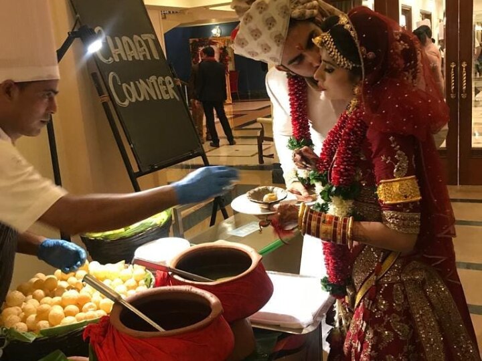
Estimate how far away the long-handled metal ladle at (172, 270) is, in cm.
120.1
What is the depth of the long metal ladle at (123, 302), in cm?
104.9
